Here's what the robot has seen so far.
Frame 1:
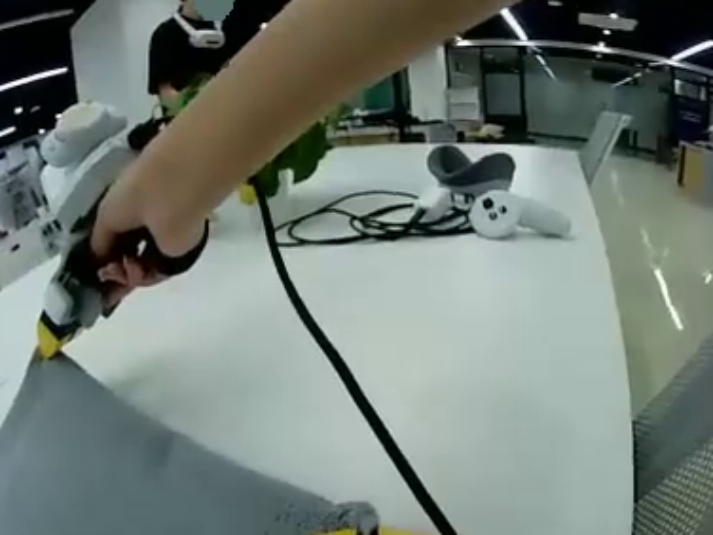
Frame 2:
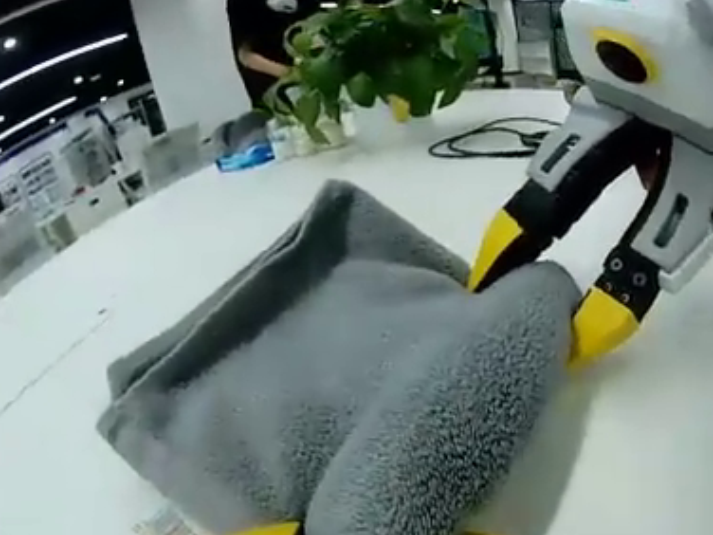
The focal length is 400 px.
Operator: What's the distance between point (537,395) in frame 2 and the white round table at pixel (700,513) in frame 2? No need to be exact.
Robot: 8 centimetres.
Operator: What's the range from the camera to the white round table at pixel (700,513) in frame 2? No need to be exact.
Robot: 8 centimetres.
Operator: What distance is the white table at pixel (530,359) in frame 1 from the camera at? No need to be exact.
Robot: 26 centimetres.
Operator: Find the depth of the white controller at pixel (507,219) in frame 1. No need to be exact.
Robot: 48 centimetres.
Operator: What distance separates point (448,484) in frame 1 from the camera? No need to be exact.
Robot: 18 centimetres.
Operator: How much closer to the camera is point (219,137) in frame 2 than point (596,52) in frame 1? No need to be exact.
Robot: 396 centimetres.
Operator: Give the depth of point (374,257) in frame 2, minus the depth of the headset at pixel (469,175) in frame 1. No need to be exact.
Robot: -43 centimetres.
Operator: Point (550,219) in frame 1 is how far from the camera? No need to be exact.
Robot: 48 centimetres.
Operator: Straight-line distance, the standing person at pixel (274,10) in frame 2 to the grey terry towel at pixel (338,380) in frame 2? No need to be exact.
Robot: 176 centimetres.
